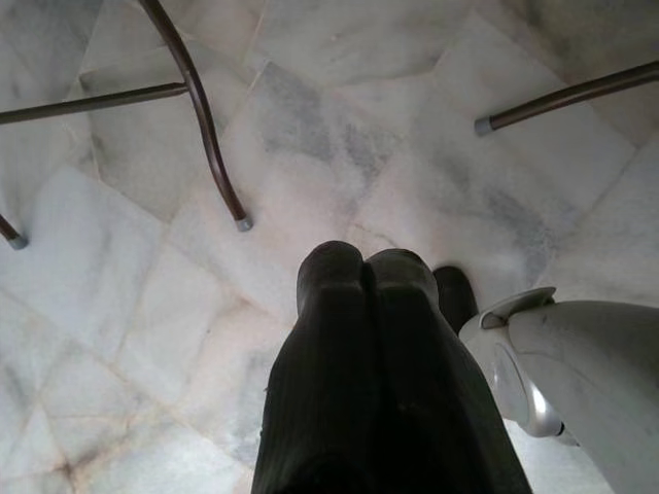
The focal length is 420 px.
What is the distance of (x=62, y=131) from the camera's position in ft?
2.555

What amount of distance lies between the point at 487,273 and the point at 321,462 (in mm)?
600

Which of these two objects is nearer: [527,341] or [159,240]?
[527,341]

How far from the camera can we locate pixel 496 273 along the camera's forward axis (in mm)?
612

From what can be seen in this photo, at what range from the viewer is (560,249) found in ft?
1.957

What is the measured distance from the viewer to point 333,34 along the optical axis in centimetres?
66.0

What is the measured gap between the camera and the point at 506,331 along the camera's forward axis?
0.304 metres

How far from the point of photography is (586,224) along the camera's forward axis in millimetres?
590

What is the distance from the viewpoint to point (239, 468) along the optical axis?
69.6 cm

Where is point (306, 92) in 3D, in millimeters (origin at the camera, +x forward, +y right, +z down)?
(668, -39, -246)

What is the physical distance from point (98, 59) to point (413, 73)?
1.882 feet

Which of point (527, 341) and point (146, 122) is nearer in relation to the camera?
point (527, 341)

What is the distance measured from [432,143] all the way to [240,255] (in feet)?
1.153

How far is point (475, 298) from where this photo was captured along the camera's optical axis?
622mm

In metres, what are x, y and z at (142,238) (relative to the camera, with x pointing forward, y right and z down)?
(0.733, -0.328, -0.014)

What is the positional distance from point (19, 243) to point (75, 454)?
1.326ft

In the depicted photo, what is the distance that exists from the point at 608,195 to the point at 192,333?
0.675 metres

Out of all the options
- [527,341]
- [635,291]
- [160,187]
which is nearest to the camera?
[527,341]

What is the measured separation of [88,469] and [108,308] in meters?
0.302

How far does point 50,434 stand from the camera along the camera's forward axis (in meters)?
0.785

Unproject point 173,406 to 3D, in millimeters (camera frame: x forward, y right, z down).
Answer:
(723, -271, 276)

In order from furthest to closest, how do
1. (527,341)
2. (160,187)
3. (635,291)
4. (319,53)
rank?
(160,187)
(319,53)
(635,291)
(527,341)

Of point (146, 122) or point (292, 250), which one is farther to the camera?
point (146, 122)
